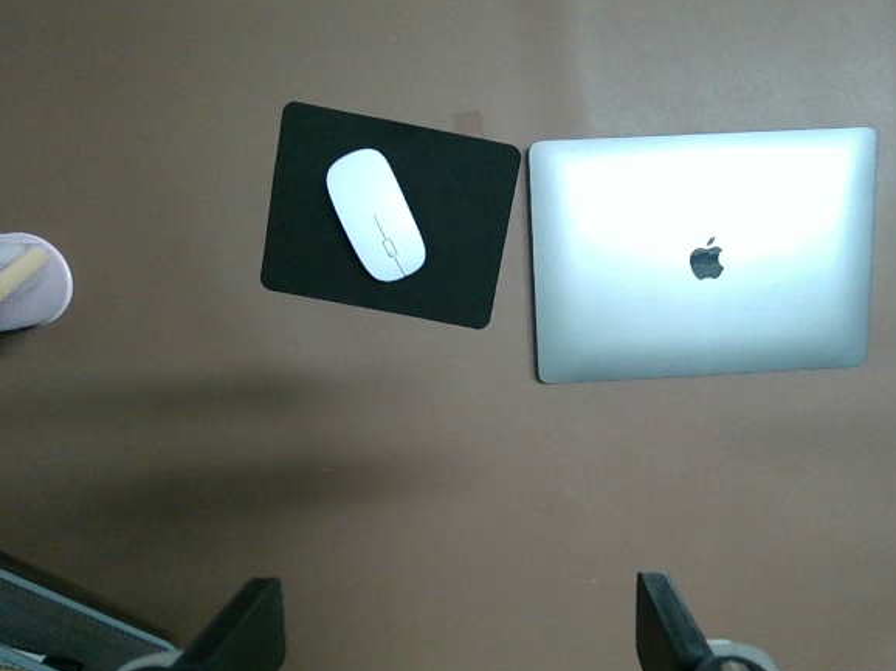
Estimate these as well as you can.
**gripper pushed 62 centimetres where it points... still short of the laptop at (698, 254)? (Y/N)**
N.

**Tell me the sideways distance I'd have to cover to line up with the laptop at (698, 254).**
Right by 7.2 inches.

